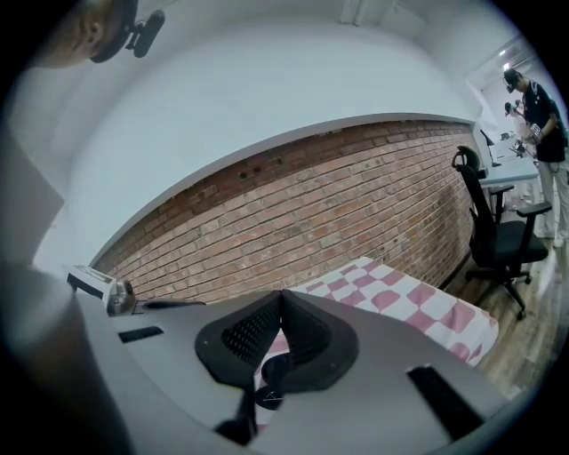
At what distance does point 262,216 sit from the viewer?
2.103 feet

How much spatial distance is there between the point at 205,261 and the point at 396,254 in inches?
42.63

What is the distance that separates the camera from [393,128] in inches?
24.98

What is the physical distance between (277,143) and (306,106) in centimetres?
22.5

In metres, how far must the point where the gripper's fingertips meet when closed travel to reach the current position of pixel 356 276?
0.528

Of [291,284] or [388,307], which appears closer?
[388,307]

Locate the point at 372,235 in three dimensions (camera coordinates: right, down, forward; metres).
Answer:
(0.471, 0.054, 0.650)

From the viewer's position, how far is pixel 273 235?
64.4 centimetres

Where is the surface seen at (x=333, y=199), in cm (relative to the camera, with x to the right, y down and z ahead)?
(24.5, -12.8, 64.3)

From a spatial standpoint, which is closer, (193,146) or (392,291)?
(392,291)

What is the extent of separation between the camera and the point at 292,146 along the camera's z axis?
24.93 inches

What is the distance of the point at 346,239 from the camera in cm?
64.8

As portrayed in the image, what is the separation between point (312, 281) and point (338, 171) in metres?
0.576

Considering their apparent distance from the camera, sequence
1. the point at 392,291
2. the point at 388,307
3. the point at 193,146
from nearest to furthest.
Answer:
the point at 388,307, the point at 392,291, the point at 193,146

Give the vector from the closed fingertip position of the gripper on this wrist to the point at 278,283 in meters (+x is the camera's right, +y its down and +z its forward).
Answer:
(-0.024, 0.247, 0.543)

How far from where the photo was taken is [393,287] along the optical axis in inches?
13.57

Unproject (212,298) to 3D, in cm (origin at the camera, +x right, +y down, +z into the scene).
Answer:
(-40.4, 41.1, 64.8)

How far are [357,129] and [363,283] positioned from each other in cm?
82.1

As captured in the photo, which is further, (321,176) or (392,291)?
(321,176)

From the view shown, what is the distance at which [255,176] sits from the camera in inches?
25.02

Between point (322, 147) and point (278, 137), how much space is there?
0.256 metres

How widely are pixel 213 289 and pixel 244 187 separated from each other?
0.574 metres

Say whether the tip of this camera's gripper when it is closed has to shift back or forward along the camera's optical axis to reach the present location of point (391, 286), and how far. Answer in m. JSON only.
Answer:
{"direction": "forward", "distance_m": 0.247}

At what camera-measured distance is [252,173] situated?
0.635m

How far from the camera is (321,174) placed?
2.099 feet

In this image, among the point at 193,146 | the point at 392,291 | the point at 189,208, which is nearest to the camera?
the point at 392,291

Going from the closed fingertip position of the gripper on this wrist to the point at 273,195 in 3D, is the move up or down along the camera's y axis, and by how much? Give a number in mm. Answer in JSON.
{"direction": "up", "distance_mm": 199}
